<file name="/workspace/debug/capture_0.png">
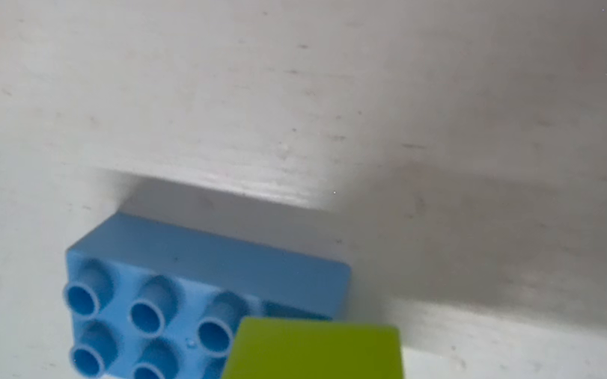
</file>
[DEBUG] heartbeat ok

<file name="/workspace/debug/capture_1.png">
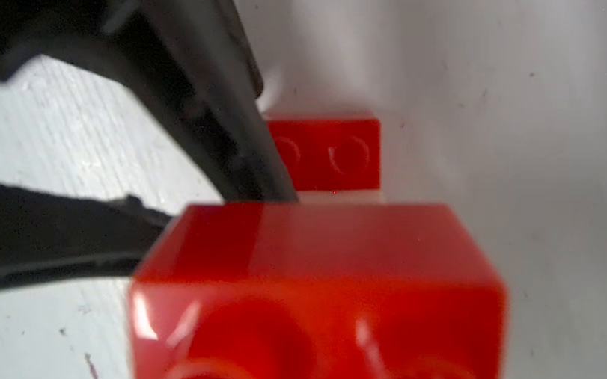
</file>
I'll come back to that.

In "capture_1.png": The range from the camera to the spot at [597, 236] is one hundred forty millimetres.
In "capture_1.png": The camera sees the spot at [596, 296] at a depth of one hundred forty-four millimetres.
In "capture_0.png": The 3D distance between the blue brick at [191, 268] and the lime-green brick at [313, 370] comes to thirty-eight millimetres.
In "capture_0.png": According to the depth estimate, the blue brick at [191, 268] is one hundred fourteen millimetres from the camera.
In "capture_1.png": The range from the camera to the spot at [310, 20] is one hundred twenty-seven millimetres.
